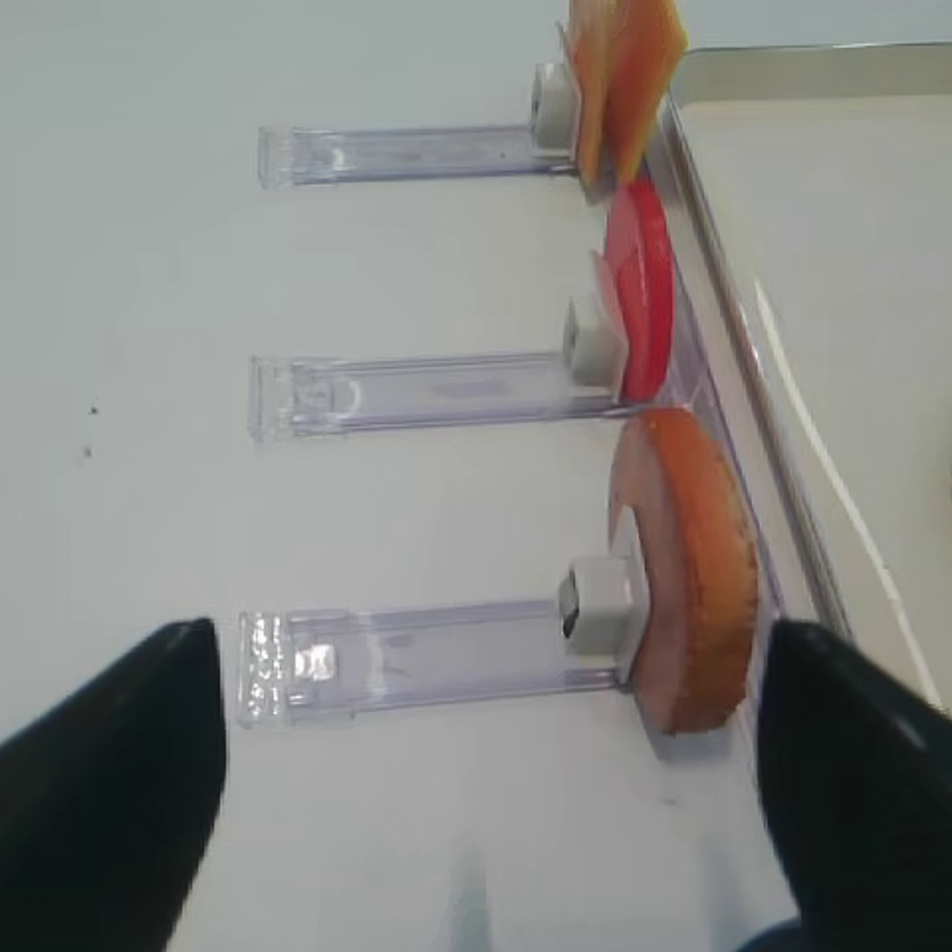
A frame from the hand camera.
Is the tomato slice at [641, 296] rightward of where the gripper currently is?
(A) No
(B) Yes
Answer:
(B)
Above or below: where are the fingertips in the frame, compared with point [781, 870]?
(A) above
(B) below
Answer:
(A)
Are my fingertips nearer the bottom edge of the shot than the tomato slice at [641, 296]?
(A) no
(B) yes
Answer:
(B)
